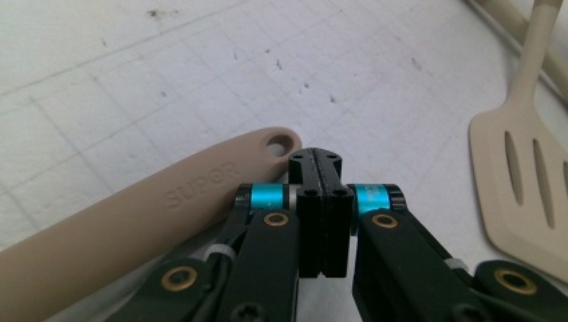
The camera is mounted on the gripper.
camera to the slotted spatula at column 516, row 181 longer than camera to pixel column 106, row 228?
yes
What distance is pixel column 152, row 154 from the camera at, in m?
0.101 meters
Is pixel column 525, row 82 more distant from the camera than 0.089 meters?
yes
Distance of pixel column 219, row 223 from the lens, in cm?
8.8 centimeters
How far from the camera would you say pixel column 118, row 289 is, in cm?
7.3 centimeters
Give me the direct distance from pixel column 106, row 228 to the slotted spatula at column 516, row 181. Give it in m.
0.187 meters
